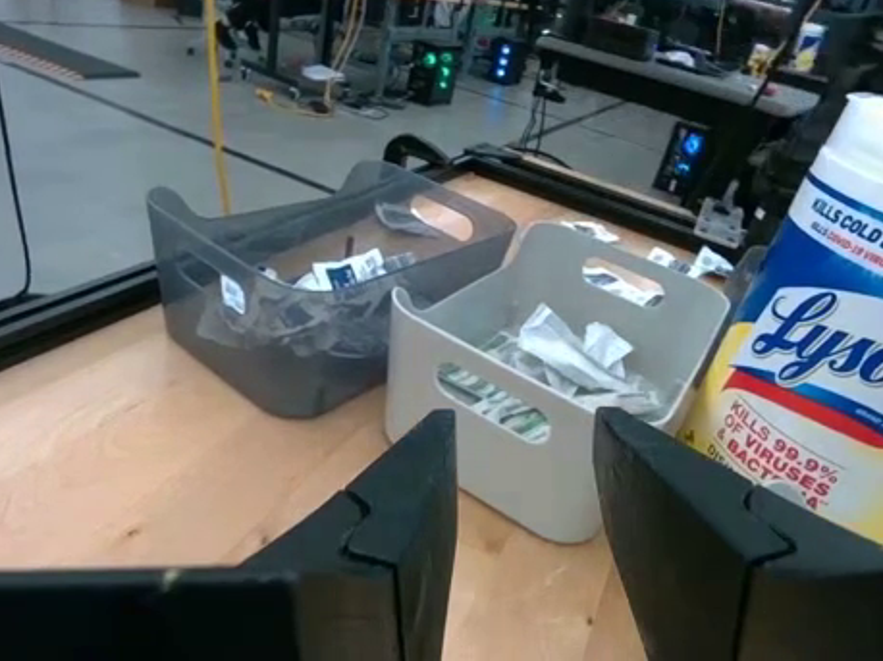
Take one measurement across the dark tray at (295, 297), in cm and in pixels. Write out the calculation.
Real size ≈ 18.8 cm
Edges: (165, 311), (490, 270)
Apparent size = √((490 − 165)² + (311 − 270)²) = 328 px
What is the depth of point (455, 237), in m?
0.44
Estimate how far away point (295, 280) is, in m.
0.42
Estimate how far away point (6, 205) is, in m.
1.99
